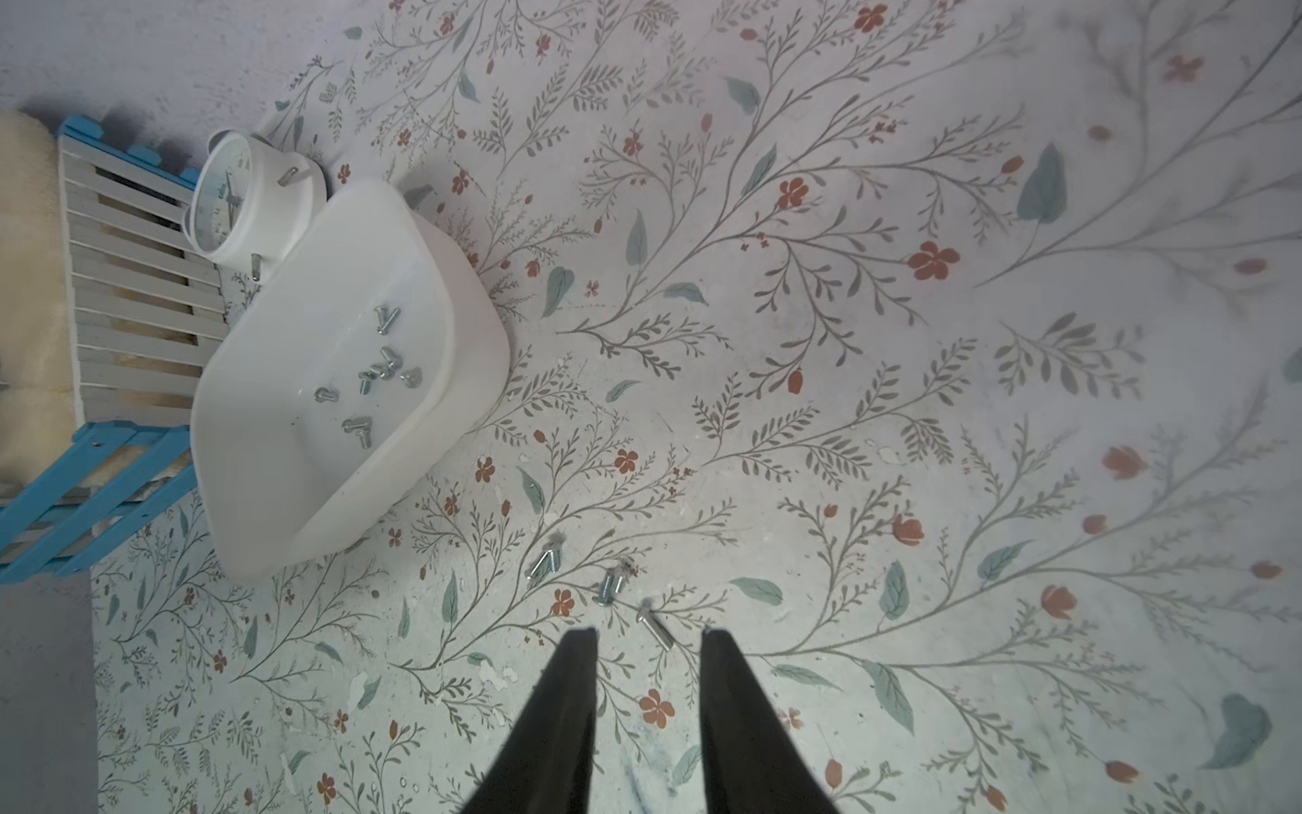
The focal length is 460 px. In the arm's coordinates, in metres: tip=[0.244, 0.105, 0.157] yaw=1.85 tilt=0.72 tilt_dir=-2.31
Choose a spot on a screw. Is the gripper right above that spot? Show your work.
Screw: at (648, 620)
Where the gripper would land: (770, 545)
Error right in the image ~ -0.065 m
Error up in the image ~ -0.041 m
Image right, in the arm's axes = (cos(yaw), sin(yaw)) = (cos(1.85), sin(1.85)) = (-0.276, 0.961)
Image up, in the arm's axes = (-sin(yaw), cos(yaw)) = (-0.961, -0.276)
Move = error right * image right + error up * image up = -0.065 * (-0.276, 0.961) + (-0.041) * (-0.961, -0.276) = (0.057, -0.051) m
New position = tip + move = (0.244, 0.105) + (0.057, -0.051) = (0.301, 0.054) m
Distance to move = sqrt(0.057**2 + (-0.051)**2) = 0.076 m
Lined up (within 0.02 m)? 0.076 >= 0.02, so no
